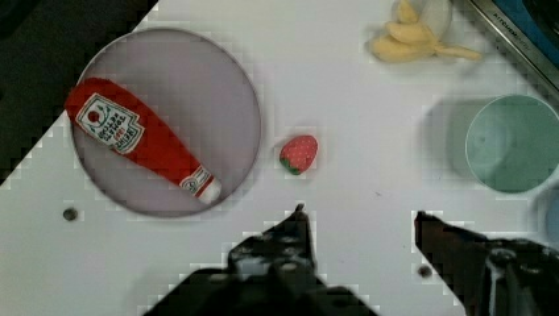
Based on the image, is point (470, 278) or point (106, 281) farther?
point (106, 281)

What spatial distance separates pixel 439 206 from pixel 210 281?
1.694 ft

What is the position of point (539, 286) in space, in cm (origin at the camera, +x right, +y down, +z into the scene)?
(6.4, 3.3, 10.2)

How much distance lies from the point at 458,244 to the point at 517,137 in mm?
479

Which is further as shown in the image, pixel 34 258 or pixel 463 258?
pixel 34 258

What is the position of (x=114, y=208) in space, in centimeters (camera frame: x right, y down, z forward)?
(-23.3, 7.5, 55.3)

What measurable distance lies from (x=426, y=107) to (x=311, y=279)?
50.6 centimetres

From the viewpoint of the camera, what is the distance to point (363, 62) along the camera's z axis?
22.18 inches

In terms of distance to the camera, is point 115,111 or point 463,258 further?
point 115,111

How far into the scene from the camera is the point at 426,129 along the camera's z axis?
56.2 centimetres

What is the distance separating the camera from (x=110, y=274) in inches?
21.76

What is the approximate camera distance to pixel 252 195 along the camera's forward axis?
55.7 centimetres

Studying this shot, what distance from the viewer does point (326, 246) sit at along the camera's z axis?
55.6cm

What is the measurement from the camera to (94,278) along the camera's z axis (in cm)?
55.2

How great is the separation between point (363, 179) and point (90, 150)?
14.35 inches

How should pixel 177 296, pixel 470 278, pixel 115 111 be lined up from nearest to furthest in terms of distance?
pixel 177 296, pixel 470 278, pixel 115 111

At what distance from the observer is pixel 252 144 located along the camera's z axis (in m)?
0.551

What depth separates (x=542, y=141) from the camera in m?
0.524

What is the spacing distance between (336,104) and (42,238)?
1.442ft

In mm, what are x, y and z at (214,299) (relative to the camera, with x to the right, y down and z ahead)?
(-16, 33, 93)

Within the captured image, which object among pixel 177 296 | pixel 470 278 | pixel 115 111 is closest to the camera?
pixel 177 296

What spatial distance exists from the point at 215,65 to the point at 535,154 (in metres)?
0.437

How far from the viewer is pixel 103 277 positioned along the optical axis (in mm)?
553
